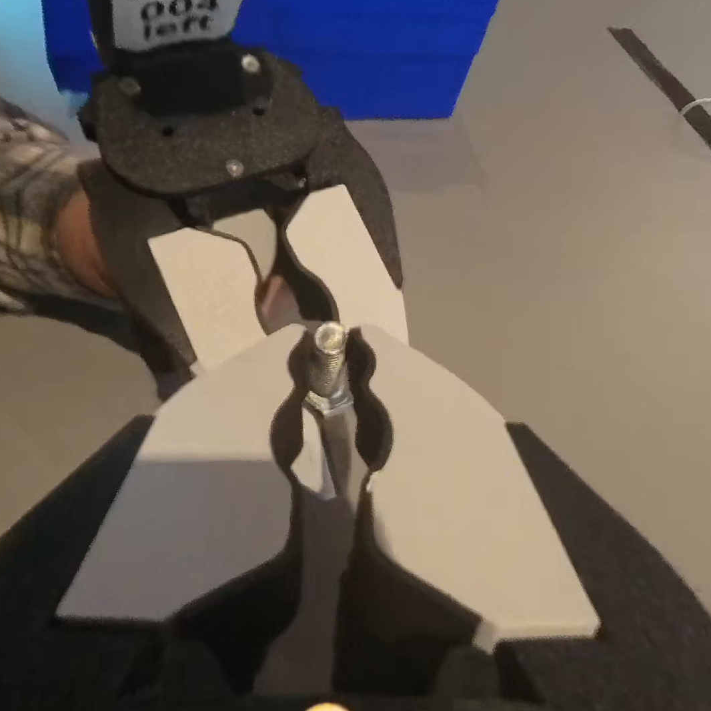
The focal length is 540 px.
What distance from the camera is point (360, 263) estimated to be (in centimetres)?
17.3

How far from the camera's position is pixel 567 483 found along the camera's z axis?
8.4 centimetres

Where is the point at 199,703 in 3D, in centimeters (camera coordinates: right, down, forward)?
(-1.5, 3.4, 5.0)

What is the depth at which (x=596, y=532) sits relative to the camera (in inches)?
2.98

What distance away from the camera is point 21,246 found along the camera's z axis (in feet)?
0.774

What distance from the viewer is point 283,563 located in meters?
0.069

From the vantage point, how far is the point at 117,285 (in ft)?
0.504

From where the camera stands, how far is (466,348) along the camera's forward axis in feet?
1.000

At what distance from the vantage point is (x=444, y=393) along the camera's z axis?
10.3 cm

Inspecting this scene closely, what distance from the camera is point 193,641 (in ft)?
0.194
